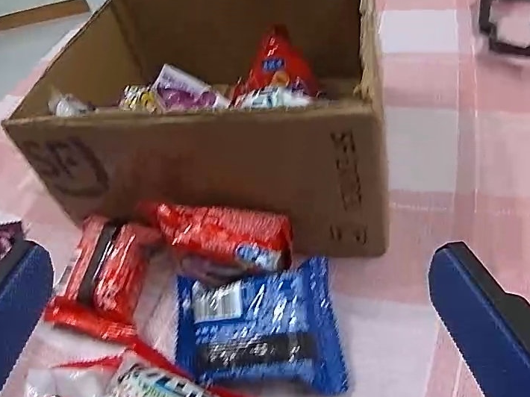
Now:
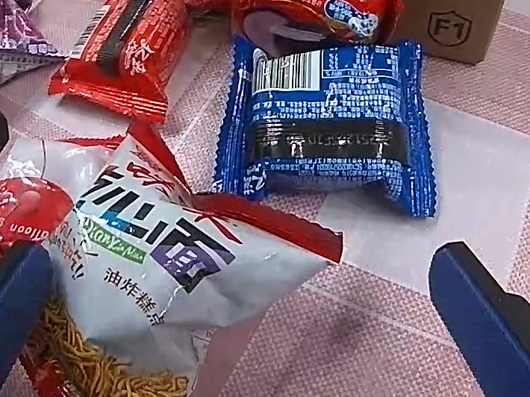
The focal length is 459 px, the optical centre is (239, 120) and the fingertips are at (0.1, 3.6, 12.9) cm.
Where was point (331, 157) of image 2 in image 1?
[256, 364]
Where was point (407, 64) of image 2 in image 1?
[311, 280]
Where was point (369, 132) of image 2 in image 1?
[283, 342]
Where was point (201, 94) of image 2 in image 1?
[162, 315]
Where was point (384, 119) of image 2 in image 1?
[292, 332]
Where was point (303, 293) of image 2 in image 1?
out of view
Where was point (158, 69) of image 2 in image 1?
[126, 300]
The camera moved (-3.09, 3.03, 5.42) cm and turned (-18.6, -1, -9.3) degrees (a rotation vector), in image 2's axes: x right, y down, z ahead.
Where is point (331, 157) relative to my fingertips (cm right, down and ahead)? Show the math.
In image 1: (256, 364)
Lens distortion: noticeable, but triangulation still works here
With the camera's turn undone = (256, 364) rotated by (18.6, 1, 9.3) degrees = (238, 197)
Shift in x = 238 - 331 = -93 px
Pixels from centre = 238 - 239 = -1 px
Depth = (focal length * move right - pixels from centre * move ahead) / shift = (459 * (-3.09) - (-1) * 5.42) / (-93) = (-1418.31 - (-5.42)) / (-93) = -1412.89 / (-93) = 15.2 cm
Right of the camera = (x - centre x) * depth / focal length = (331 - 239) * 15.2 / 459 = 3.0 cm
Down from the camera = (y - centre y) * depth / focal length = (157 - 120) * 15.2 / 459 = 1.2 cm
From the fingertips = (right, down, depth) - fingertips = (3.0, 1.2, 15.2) - (0.1, 3.6, 12.9) = (2.9, -2.4, 2.3) cm
If I closed now, would that point be between the fingertips? no
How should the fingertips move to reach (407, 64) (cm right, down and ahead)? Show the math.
In image 1: (311, 280)
Lens distortion: small
With the camera's turn undone = (311, 280) rotated by (18.6, 1, 9.3) degrees = (301, 135)
Shift in x = 301 - 407 = -106 px
Pixels from centre = 301 - 239 = 62 px
Depth = (focal length * move right - pixels from centre * move ahead) / shift = (459 * (-3.09) - 62 * 5.42) / (-106) = (-1418.31 - 336.04) / (-106) = -1754.35 / (-106) = 16.6 cm
Right of the camera: about 6.4 cm
Down from the camera: about -2.2 cm
From the fingertips = (right, down, depth) - fingertips = (6.4, -2.2, 16.6) - (0.1, 3.6, 12.9) = (6.3, -5.8, 3.7) cm
If I closed now, would that point be between the fingertips? no
